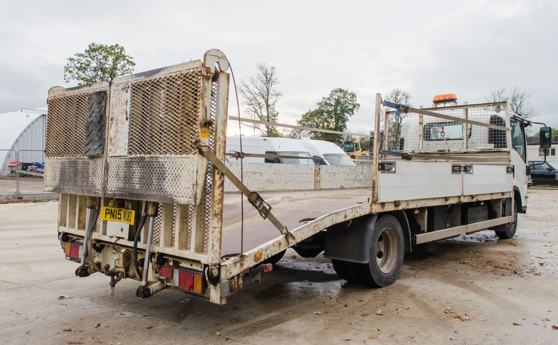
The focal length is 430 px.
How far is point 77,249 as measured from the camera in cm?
441

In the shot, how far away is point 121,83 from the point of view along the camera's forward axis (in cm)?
393

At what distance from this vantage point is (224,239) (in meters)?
4.05

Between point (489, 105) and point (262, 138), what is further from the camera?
point (262, 138)

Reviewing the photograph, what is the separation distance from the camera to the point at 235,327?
159 inches

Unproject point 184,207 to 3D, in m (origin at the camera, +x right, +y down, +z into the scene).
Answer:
(-0.79, 0.30, 3.59)

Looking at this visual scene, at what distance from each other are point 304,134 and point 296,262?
3658 cm

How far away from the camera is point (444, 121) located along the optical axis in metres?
8.81

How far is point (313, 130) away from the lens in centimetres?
587

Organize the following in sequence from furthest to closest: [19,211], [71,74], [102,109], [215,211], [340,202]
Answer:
[71,74] → [19,211] → [340,202] → [102,109] → [215,211]

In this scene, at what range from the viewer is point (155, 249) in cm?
371

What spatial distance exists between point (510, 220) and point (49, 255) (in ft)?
28.3

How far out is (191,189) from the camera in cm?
328

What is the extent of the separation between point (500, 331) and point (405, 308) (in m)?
0.93

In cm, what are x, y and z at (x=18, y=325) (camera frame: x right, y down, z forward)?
(-250, 146, 408)

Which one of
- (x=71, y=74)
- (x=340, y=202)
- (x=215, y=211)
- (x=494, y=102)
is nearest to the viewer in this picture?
(x=215, y=211)

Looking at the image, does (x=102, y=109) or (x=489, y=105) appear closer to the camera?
(x=102, y=109)

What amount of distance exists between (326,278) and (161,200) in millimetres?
3218

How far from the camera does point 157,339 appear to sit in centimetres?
375

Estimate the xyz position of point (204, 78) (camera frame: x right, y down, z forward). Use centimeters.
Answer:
(-58, -74, 333)

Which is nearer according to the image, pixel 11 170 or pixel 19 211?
pixel 19 211

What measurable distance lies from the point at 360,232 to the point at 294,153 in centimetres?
1148

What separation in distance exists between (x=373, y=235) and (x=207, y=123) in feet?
8.44
